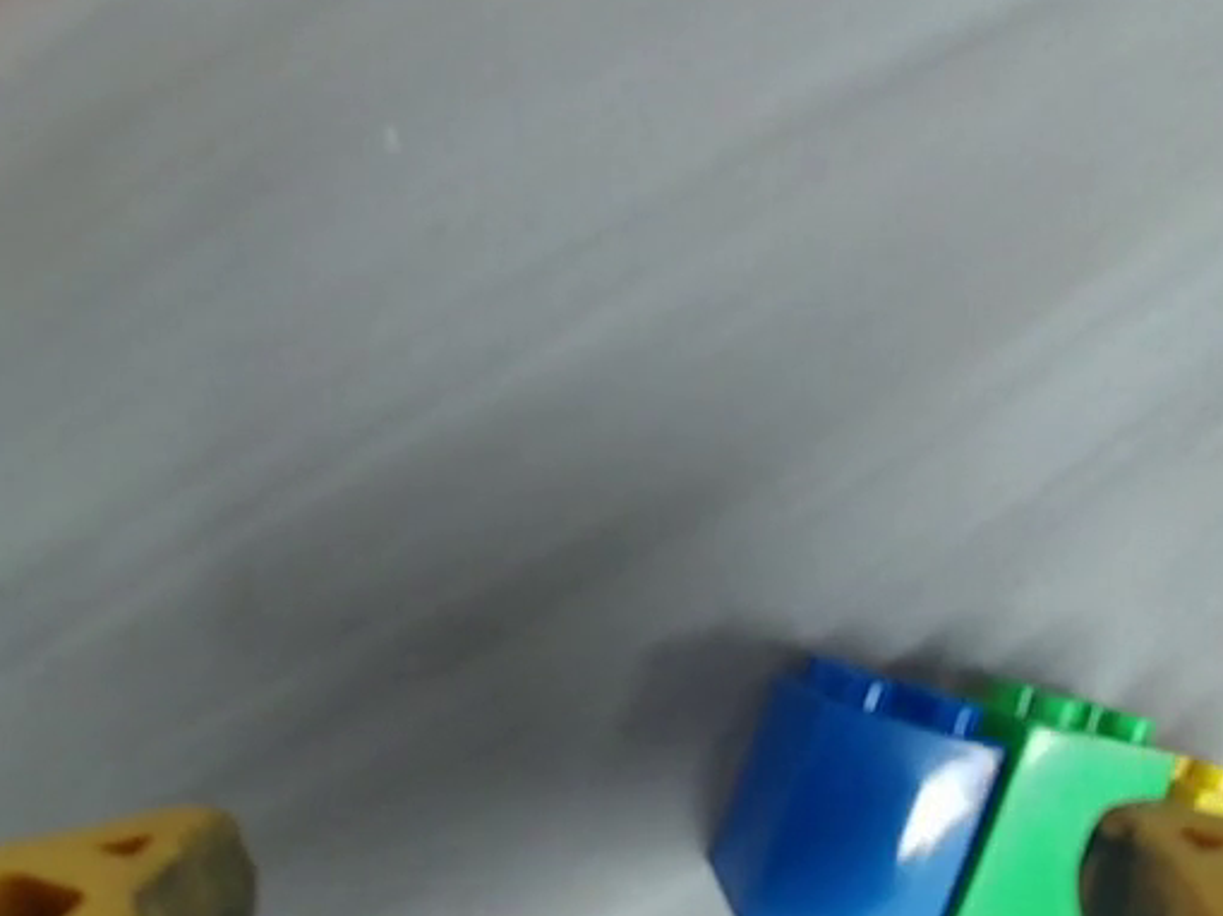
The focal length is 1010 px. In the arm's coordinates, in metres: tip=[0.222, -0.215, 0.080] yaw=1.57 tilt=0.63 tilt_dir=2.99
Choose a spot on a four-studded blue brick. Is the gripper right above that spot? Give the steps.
Four-studded blue brick: at (842, 842)
Where the gripper would land: (605, 739)
Offset right in the image: about 0.033 m
Offset up in the image: about -0.011 m
Image right, in the arm's axes = (cos(yaw), sin(yaw)) = (cos(1.57), sin(1.57)) = (0.001, 1.000)
Image up, in the arm's axes = (-sin(yaw), cos(yaw)) = (-1.000, 0.001)
Move = offset right * image right + offset up * image up = 0.033 * (0.001, 1.000) + (-0.011) * (-1.000, 0.001) = (0.011, 0.033) m
New position = tip + move = (0.222, -0.215) + (0.011, 0.033) = (0.233, -0.182) m
Length of the move = sqrt(0.011^2 + 0.033^2) = 0.035 m
Lined up (within 0.02 m)? 0.035 >= 0.02, so no
